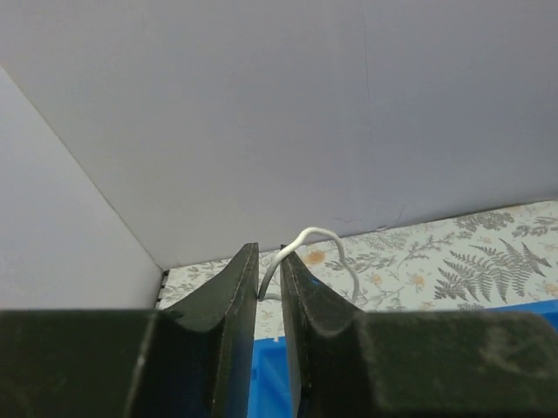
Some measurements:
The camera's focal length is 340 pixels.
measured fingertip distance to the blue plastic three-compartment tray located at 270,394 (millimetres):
267
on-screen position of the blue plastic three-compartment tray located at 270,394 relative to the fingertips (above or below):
below
